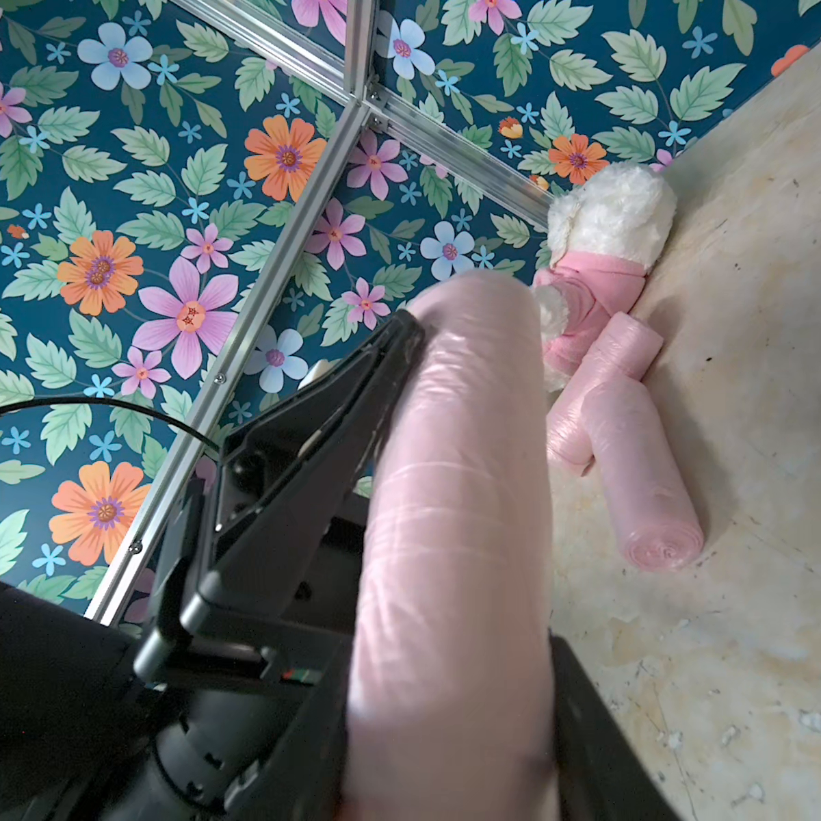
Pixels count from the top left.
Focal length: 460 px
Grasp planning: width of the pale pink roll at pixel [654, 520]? approximately 0.047 m
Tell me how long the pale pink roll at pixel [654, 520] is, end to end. approximately 0.137 m
